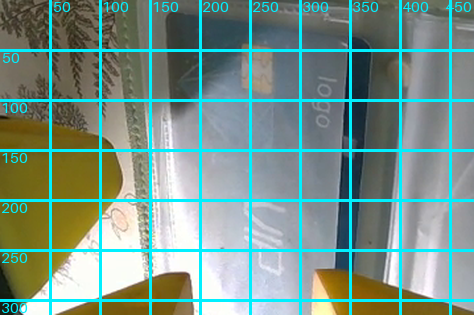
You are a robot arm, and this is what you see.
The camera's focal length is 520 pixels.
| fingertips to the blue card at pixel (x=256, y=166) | 1.5 inches |
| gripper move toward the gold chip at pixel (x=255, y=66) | 0.0 inches right, 1.1 inches up and 1.6 inches forward |
